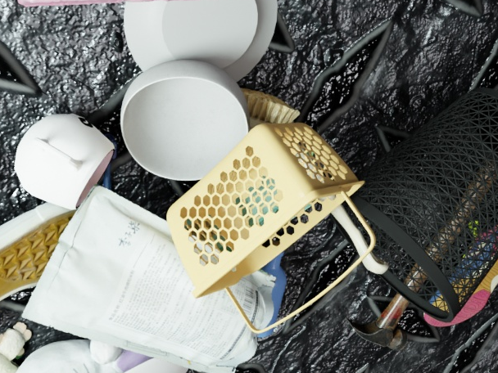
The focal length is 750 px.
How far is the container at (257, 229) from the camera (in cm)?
77.7
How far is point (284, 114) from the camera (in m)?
0.833
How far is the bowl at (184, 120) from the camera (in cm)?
79.2
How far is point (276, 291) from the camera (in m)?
0.958
